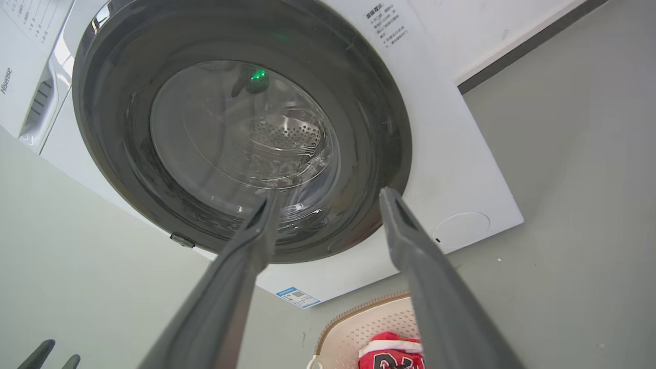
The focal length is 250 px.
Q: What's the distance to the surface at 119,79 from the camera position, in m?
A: 0.327 m.
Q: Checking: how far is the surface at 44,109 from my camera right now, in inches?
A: 15.4 in.
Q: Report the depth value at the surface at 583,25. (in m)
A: 0.752 m.
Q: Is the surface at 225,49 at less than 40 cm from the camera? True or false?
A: True.
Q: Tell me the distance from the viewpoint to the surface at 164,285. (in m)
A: 1.149 m.
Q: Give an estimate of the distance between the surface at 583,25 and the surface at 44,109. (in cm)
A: 138.1 cm.
